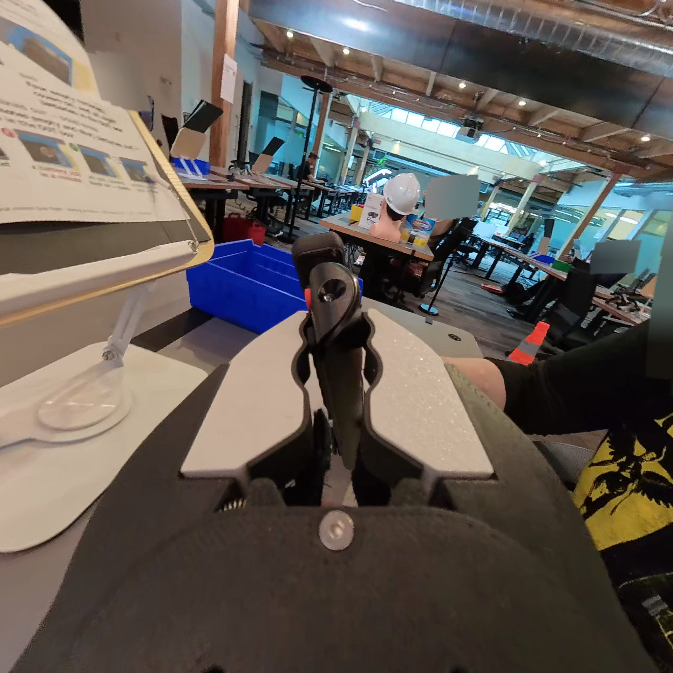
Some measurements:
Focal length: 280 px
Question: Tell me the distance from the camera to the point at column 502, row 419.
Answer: 74 millimetres

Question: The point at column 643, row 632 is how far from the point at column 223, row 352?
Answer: 527 millimetres

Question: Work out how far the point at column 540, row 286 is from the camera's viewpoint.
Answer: 4175 millimetres

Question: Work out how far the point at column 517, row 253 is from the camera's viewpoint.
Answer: 4275 millimetres

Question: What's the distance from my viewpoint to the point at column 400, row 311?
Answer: 808 millimetres

